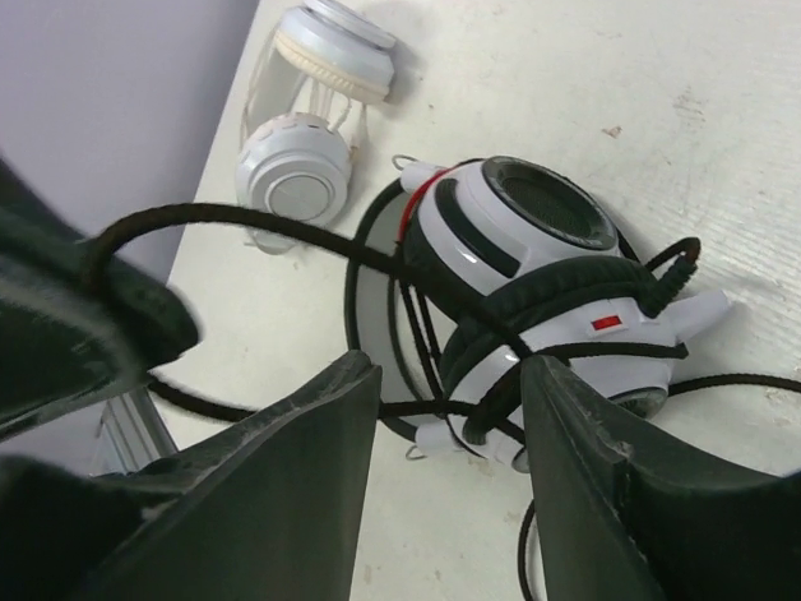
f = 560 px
Prompt: Is a leftward sweep from the image centre the one that risks meeting the black ear cup at [577, 281]?
A. yes
B. no
Response: B

Prompt: Sorting the image centre and the black ear cup at [577, 281] by x descending, which comes first, the centre or the object?
A. the centre
B. the object
Response: B

Prompt: Rejecting the object shown lower in the frame, which of the headset at [295, 157] or the black ear cup at [577, 281] would be chosen?
A. the headset
B. the black ear cup
Response: A

